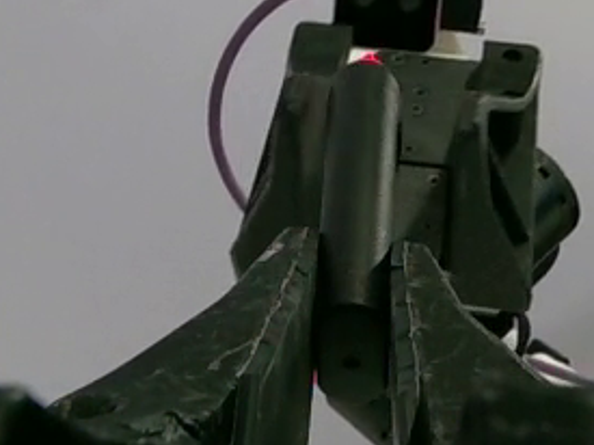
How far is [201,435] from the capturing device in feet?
0.221

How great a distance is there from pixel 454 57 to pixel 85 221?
1.995ft

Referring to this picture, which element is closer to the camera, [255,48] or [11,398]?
[11,398]

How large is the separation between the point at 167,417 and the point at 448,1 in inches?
11.07

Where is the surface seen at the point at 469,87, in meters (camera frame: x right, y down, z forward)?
(0.058, -0.046, 0.280)

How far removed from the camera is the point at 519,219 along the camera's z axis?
0.827ft

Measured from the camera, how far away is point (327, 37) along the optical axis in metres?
0.298

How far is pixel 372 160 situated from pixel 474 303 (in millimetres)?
99

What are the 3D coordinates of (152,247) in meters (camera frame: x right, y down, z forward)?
(-0.140, 0.023, 0.856)

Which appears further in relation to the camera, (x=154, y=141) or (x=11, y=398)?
(x=154, y=141)

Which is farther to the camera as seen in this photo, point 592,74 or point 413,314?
point 592,74

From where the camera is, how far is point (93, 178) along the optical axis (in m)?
0.862

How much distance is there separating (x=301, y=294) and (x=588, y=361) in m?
0.744

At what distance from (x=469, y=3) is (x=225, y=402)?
278 mm

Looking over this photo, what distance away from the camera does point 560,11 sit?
800 millimetres

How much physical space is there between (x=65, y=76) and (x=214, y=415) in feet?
2.734

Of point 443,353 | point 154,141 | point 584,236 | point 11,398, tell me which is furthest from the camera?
point 154,141

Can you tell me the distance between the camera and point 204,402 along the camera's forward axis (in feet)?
0.261

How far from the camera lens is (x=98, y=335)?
86.3 centimetres

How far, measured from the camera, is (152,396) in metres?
0.082

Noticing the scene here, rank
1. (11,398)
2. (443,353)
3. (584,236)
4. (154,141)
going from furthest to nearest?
(154,141) > (584,236) > (443,353) > (11,398)

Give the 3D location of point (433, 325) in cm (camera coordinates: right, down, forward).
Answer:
(1.6, 1.2, 10.2)

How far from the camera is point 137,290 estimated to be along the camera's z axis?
33.80 inches
